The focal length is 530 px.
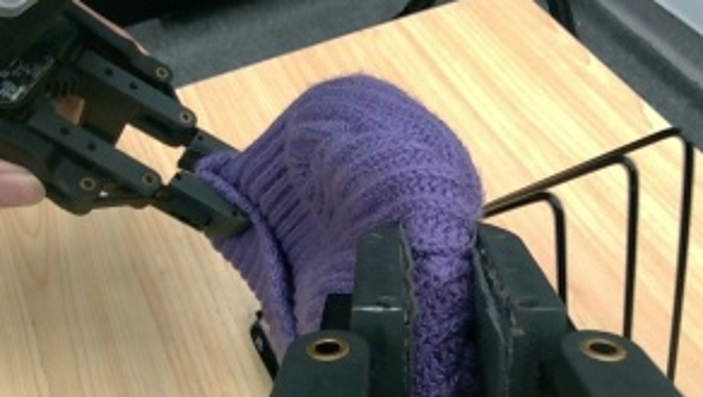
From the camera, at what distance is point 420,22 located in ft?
1.62

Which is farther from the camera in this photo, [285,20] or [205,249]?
[285,20]

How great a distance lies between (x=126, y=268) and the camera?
1.155ft

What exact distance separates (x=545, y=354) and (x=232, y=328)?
0.28m

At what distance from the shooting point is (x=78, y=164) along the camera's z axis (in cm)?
20.3

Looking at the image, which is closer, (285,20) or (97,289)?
(97,289)

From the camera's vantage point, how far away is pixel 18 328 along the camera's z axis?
0.33m

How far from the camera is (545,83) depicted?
0.44 m

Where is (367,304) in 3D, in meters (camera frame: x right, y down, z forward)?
(0.002, 0.016, 0.076)

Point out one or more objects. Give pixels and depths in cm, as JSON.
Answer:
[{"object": "beanie", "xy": [364, 172], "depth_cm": 13.6}]

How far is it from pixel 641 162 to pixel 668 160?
2.2 cm

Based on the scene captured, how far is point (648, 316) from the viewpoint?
0.31 m

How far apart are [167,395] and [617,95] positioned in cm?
40.8

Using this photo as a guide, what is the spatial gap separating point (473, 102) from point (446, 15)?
11.6 cm

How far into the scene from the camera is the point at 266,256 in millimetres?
221

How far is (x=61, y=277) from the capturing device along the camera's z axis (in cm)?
35.0

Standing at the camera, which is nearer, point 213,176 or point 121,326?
point 213,176

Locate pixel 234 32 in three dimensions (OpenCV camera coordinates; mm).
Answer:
(-311, -447, 1474)
